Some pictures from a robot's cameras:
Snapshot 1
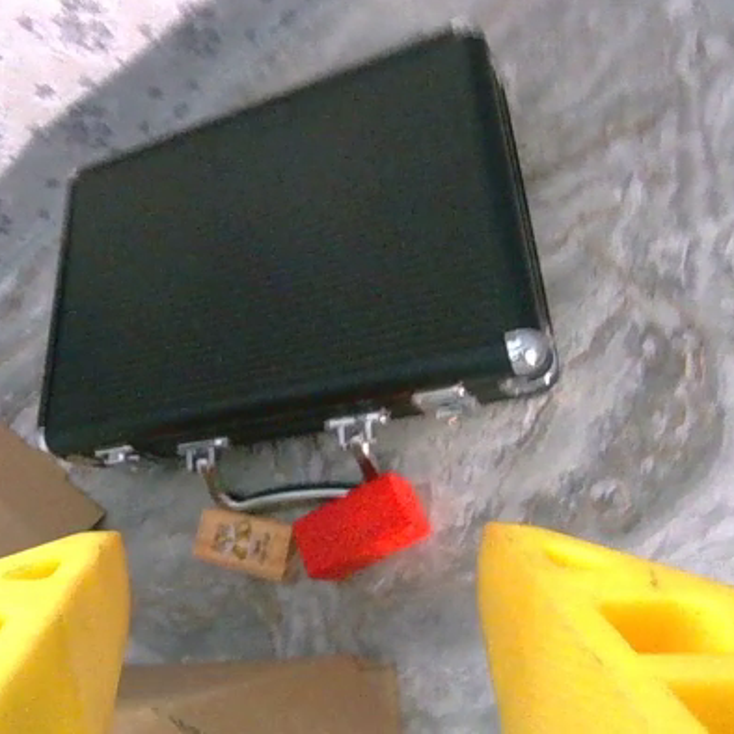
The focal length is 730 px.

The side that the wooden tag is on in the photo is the left.
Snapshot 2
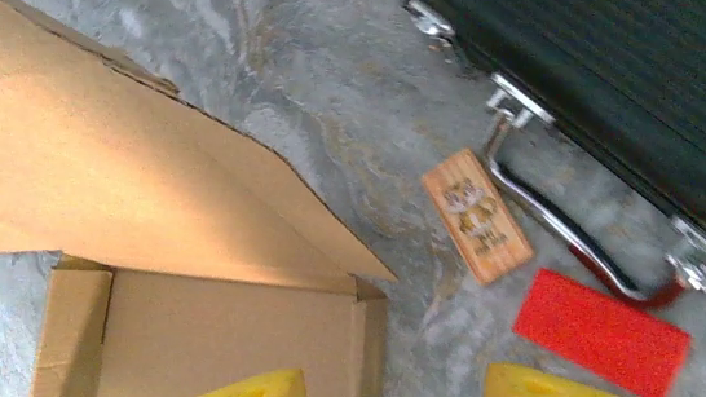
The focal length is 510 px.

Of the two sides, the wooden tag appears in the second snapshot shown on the right.
